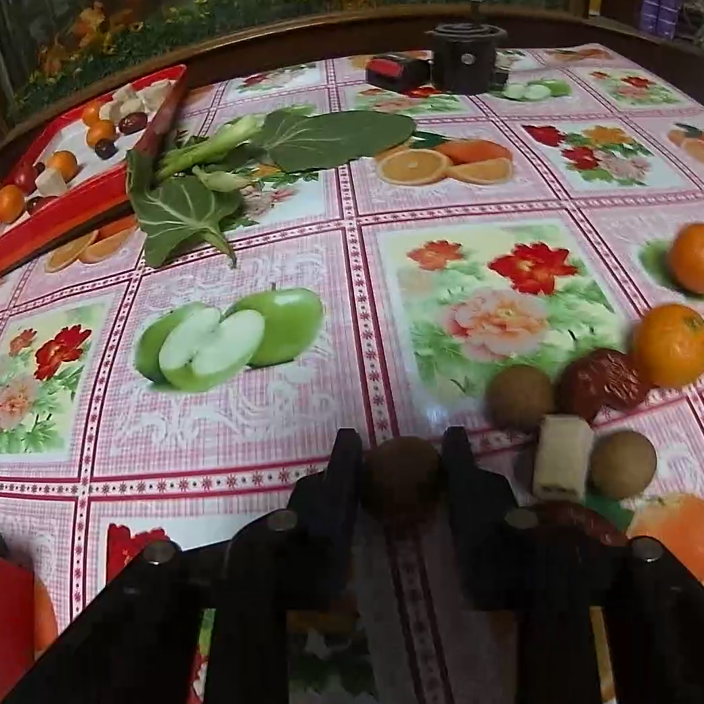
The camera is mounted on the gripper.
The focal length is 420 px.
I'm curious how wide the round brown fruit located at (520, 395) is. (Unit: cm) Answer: 2.2 cm
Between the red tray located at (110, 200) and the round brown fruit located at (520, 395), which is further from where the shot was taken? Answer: the red tray
